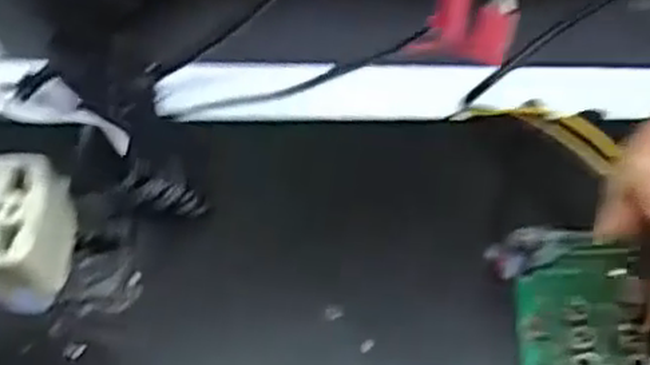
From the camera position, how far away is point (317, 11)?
1.200ft

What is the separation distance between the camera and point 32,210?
0.873 ft

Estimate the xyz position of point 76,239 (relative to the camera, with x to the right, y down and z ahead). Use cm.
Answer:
(-8.5, 1.9, 29.4)

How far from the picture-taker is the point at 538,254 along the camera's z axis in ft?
0.904

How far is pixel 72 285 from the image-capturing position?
286mm

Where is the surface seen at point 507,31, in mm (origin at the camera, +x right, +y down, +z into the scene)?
(54, -45, 249)

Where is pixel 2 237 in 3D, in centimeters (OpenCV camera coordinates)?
(-9.9, 1.7, 26.5)

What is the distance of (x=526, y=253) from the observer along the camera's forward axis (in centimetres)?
27.8

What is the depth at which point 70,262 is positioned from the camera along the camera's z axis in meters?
0.291

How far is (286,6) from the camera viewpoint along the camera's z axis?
0.366 meters

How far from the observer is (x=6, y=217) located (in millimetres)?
267

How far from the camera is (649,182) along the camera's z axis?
0.190m
